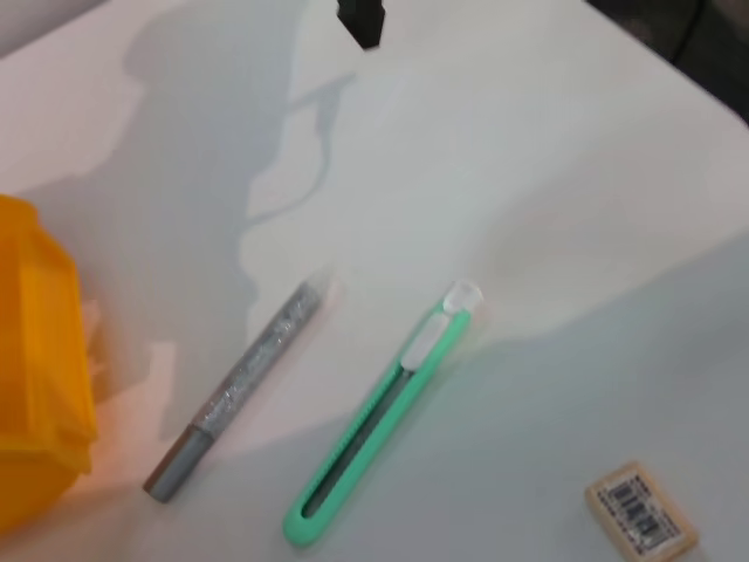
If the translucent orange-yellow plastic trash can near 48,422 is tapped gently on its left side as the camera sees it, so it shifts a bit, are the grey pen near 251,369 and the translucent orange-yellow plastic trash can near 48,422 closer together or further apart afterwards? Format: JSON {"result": "closer together"}
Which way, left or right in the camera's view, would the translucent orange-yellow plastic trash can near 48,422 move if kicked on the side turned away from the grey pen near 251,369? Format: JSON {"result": "right"}
